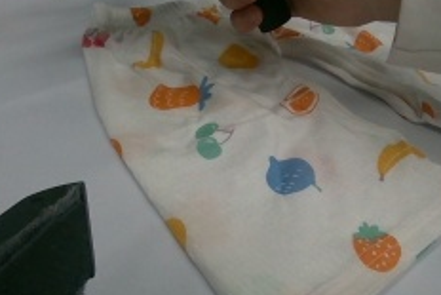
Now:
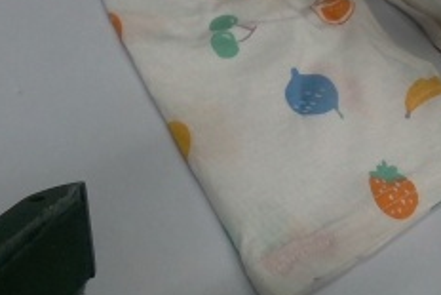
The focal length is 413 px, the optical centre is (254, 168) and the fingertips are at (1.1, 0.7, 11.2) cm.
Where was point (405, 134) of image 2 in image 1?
[381, 195]
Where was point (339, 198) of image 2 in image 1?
[326, 262]
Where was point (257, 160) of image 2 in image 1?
[247, 240]
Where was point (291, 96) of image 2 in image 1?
[272, 180]
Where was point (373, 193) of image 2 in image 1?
[357, 252]
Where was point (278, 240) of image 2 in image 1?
out of view
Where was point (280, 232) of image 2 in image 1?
out of view
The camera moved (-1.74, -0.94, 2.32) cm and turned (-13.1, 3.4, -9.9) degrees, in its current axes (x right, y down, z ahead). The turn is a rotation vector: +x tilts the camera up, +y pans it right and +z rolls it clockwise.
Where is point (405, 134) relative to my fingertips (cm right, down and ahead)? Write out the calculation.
Same point in image 1: (381, 195)
Lens distortion: small
With the camera's turn undone = (381, 195) rotated by (13.1, -3.4, 9.9) degrees = (357, 120)
Parallax in x = 357 - 405 = -48 px
Pixels from centre = 357 - 254 = 103 px
Depth = (focal length * move right - pixels from centre * move ahead) / parallax = (413 * (-1.74) - 103 * 2.32) / (-48) = (-718.62 - 238.96) / (-48) = -957.58 / (-48) = 19.9 cm
Right of the camera = (x - centre x) * depth / focal length = (405 - 254) * 19.9 / 413 = 7.3 cm
Down from the camera = (y - centre y) * depth / focal length = (134 - 168) * 19.9 / 413 = -1.6 cm
Offset = (right, down, depth) - fingertips = (7.3, -1.6, 19.9) - (1.1, 0.7, 11.2) = (6.2, -2.3, 8.7) cm
Between the fingers? no
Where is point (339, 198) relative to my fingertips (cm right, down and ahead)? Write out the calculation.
Same point in image 1: (326, 262)
Lens distortion: small
With the camera's turn undone = (326, 262) rotated by (13.1, -3.4, 9.9) degrees = (291, 175)
Parallax in x = 291 - 339 = -48 px
Pixels from centre = 291 - 254 = 37 px
Depth = (focal length * move right - pixels from centre * move ahead) / parallax = (413 * (-1.74) - 37 * 2.32) / (-48) = (-718.62 - 85.84) / (-48) = -804.46 / (-48) = 16.8 cm
Right of the camera = (x - centre x) * depth / focal length = (339 - 254) * 16.8 / 413 = 3.5 cm
Down from the camera = (y - centre y) * depth / focal length = (198 - 168) * 16.8 / 413 = 1.2 cm
Offset = (right, down, depth) - fingertips = (3.5, 1.2, 16.8) - (1.1, 0.7, 11.2) = (2.4, 0.5, 5.6) cm
Between the fingers? no
